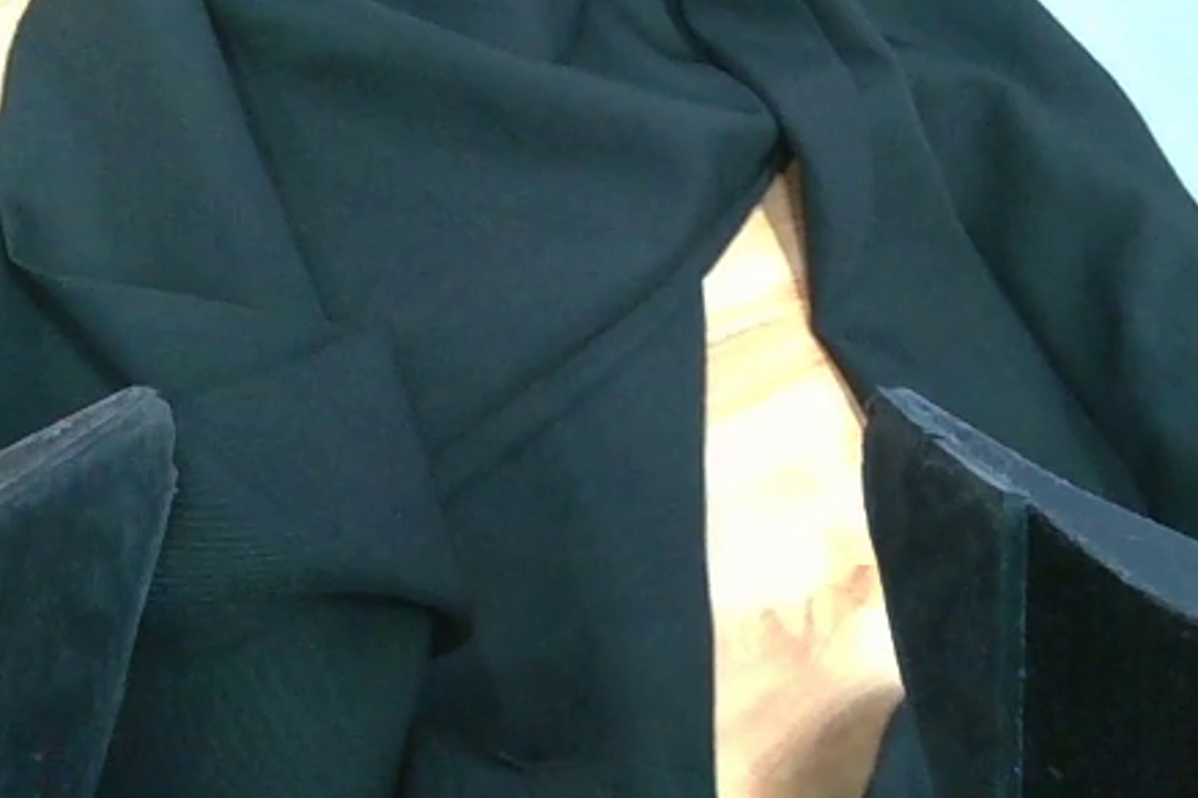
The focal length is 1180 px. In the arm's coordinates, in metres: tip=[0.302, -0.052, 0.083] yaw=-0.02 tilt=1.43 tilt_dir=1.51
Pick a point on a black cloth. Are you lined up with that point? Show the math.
Black cloth: at (415, 100)
Where the gripper would land if it went straight down: (421, 580)
Gap right in the picture ≈ -0.012 m
Gap up in the picture ≈ 0.086 m
Picture right, in the arm's axes = (cos(yaw), sin(yaw)) = (cos(-0.02), sin(-0.02)) = (1.000, -0.020)
Picture up, in the arm's axes = (-sin(yaw), cos(yaw)) = (0.020, 1.000)
Move = gap right × picture right + gap up × picture up = -0.012 × (1.000, -0.020) + 0.086 × (0.020, 1.000) = (-0.010, 0.086) m
Target = tip + move = (0.302, -0.052) + (-0.010, 0.086) = (0.292, 0.034) m
Distance to move = √((-0.010)² + 0.086²) = 0.087 m
Lined up (within 0.02 m)? 0.087 ≥ 0.02, so no
